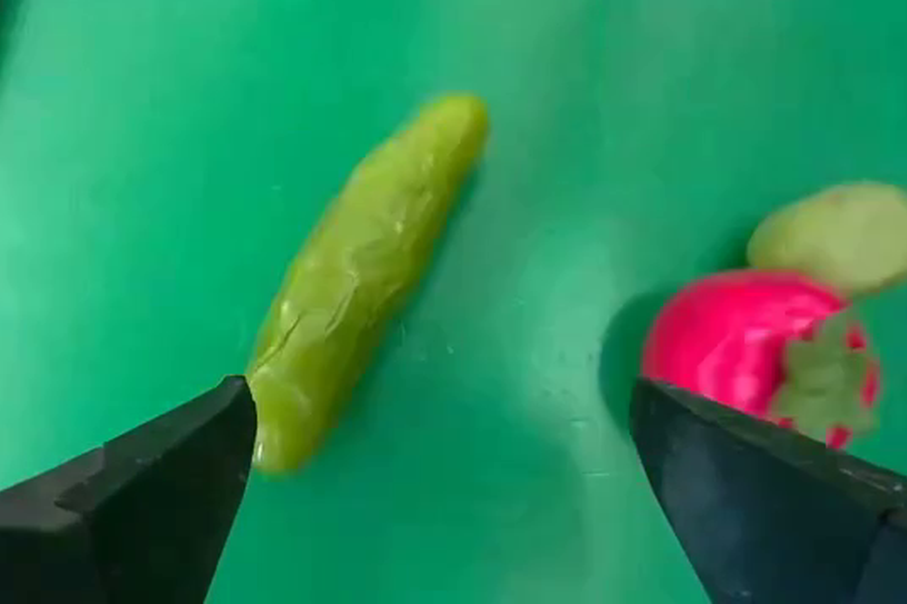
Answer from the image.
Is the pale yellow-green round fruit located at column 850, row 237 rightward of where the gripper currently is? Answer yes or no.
yes
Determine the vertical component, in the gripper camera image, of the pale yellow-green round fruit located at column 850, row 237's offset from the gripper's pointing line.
Offset is 1.3cm up.
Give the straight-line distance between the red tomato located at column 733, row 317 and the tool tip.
Estimated at 11.4cm.
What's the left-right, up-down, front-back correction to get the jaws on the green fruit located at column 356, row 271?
Roughly 2.5cm left, 0.1cm up and 8.6cm forward.
